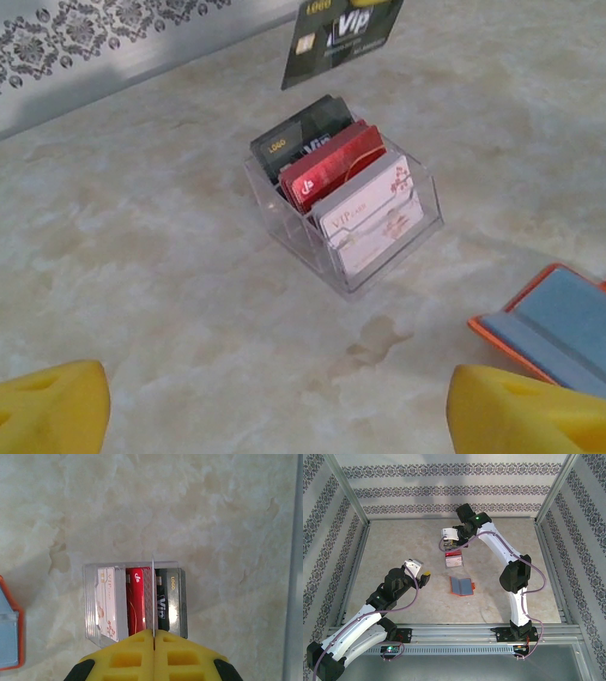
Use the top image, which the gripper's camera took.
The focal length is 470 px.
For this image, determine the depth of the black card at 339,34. approximately 24.9cm
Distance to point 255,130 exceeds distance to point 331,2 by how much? approximately 25.2cm
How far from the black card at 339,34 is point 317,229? approximately 13.1cm
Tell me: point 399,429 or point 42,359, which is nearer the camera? point 399,429
